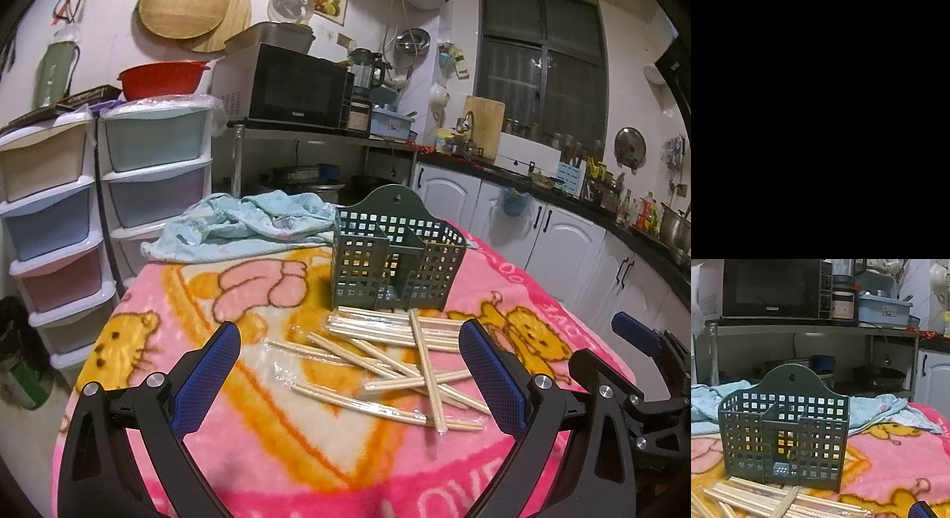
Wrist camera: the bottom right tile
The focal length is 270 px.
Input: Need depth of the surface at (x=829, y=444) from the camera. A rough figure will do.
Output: I'd say 34 centimeters.
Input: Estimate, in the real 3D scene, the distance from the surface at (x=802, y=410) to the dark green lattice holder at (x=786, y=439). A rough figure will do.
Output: I'd say 6 centimeters.
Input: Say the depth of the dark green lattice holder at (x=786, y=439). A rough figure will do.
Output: It's roughly 37 centimeters from the lens.
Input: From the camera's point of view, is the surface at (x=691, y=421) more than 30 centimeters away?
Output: yes
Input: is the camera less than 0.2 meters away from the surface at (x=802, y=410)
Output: no
